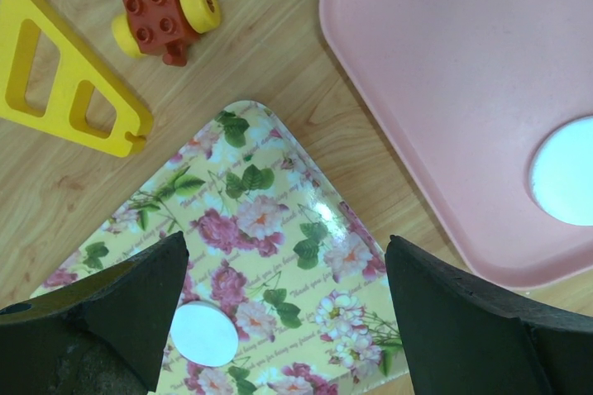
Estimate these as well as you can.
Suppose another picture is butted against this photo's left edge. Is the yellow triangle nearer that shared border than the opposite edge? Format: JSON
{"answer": "yes"}
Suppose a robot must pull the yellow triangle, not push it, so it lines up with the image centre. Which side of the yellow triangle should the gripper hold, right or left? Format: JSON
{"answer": "right"}
